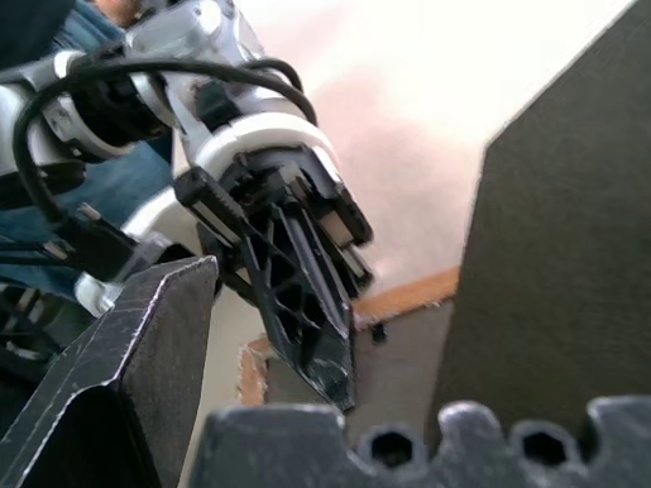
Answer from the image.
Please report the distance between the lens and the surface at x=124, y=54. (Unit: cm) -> 26.4
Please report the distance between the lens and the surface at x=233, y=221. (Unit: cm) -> 17.7
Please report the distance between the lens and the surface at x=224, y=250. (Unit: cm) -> 19.7
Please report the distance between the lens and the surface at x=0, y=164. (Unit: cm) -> 26.1
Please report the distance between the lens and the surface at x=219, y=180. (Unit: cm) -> 19.5
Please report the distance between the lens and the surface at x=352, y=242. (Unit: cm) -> 20.9
